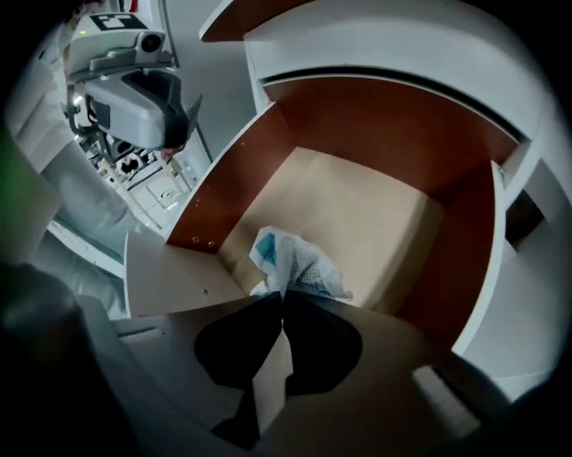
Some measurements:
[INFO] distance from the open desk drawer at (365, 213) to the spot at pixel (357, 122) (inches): 4.5
